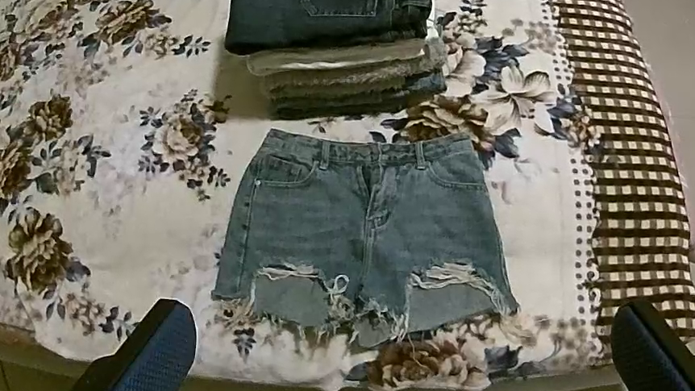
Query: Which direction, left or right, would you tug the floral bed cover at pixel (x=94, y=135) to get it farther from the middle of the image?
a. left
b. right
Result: a
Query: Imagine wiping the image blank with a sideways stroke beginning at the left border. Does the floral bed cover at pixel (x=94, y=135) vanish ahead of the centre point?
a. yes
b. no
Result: a
